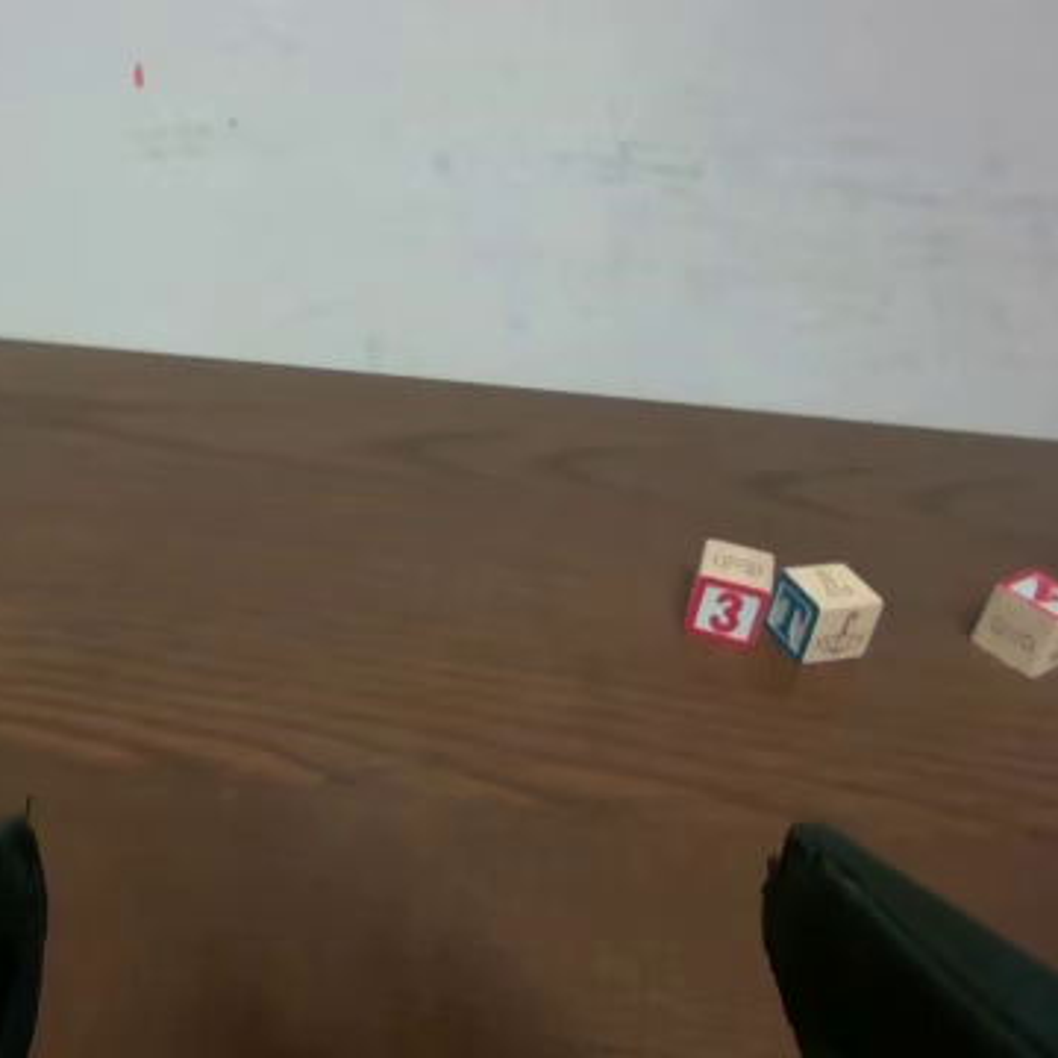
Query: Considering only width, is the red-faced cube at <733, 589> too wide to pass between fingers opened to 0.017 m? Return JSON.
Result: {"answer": true}
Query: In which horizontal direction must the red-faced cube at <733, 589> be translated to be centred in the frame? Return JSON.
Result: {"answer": "left"}
